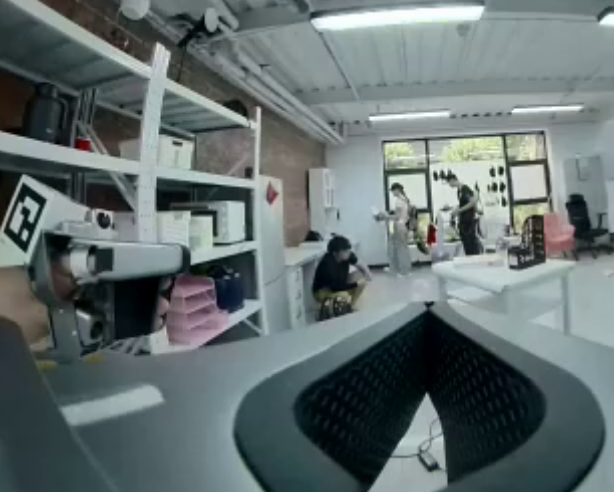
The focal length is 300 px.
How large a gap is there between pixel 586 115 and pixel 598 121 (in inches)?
15.15

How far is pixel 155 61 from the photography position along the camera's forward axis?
1.31 m

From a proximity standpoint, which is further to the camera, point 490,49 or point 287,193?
point 287,193

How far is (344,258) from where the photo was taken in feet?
10.98

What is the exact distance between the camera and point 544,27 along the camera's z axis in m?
1.77

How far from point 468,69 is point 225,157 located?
3039mm

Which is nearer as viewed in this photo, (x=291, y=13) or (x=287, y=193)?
(x=291, y=13)

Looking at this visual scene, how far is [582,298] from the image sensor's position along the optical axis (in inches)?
97.62

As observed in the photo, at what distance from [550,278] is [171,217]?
2.07 m

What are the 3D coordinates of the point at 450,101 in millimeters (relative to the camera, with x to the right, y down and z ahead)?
(2099, -2187, 3920)

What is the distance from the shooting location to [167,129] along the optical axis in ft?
7.45

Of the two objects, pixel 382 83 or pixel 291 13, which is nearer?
pixel 291 13

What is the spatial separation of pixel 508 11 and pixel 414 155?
337.9 centimetres

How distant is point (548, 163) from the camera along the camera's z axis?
3.92m

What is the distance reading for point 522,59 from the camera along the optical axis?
2.46 metres

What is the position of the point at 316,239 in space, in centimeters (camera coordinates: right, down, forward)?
(13.3, -8.9, 486.7)

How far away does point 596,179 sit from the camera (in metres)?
3.65

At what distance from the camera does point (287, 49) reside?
9.495 feet

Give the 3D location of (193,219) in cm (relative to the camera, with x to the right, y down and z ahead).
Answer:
(-65.0, -12.9, 185.3)

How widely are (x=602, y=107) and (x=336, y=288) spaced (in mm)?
5244

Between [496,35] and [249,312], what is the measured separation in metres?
3.31

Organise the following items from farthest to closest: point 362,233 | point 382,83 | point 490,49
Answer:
point 362,233
point 382,83
point 490,49

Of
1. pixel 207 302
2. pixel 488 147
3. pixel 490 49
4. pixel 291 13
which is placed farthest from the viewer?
pixel 488 147
